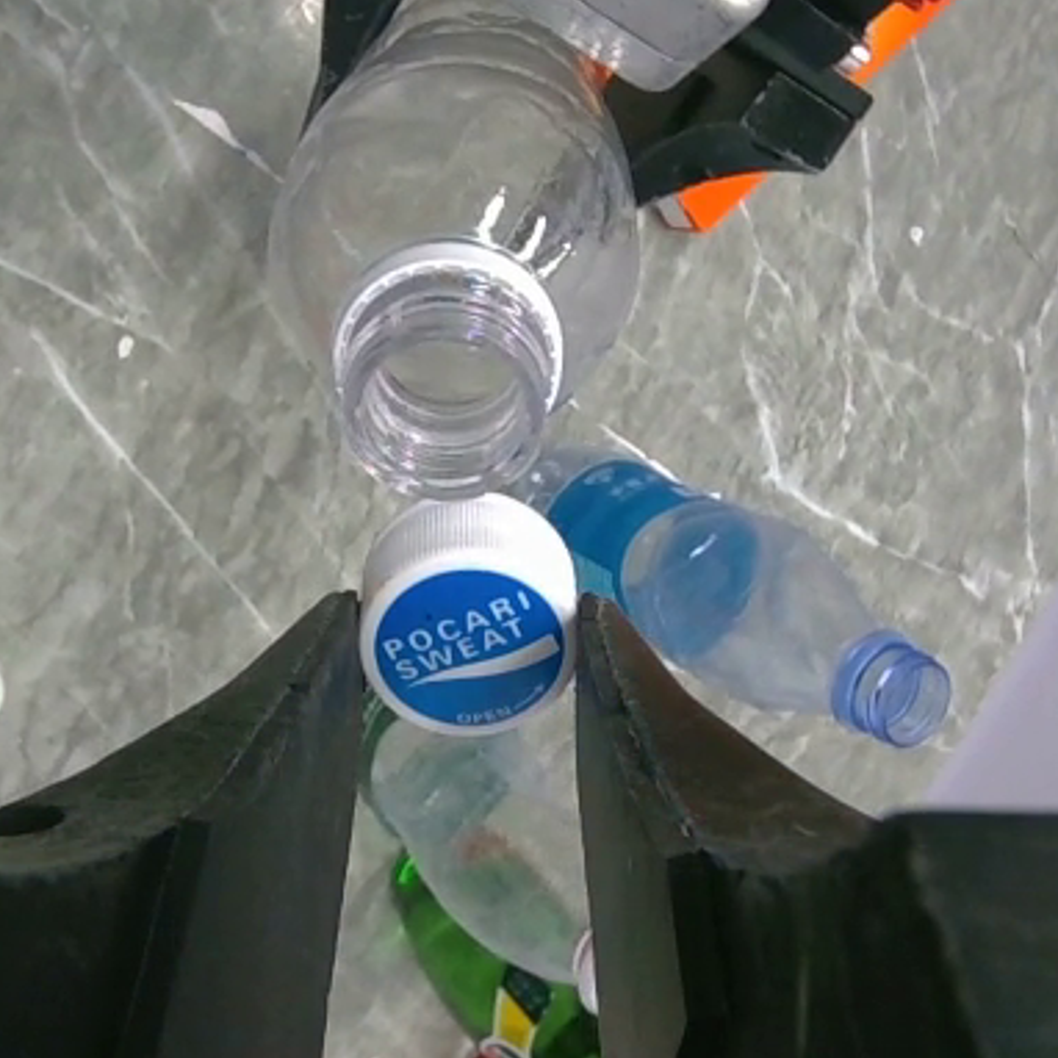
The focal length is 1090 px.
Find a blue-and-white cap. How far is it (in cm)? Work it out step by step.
Location: (469, 583)
Opposite edges: (464, 735), (474, 500)
Apparent span = √((474 − 464)² + (735 − 500)²) = 235 px
Actual span ≈ 3.2 cm
Depth = focal length × actual span / apparent span = 1090 × 3.2 / 235 = 14.8 cm
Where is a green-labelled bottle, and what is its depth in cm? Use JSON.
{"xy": [530, 1026], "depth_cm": 42.9}
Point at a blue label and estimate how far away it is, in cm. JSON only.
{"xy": [469, 646], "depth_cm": 14.0}
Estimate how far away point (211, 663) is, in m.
0.454
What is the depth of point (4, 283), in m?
0.378
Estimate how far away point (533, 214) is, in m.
0.170
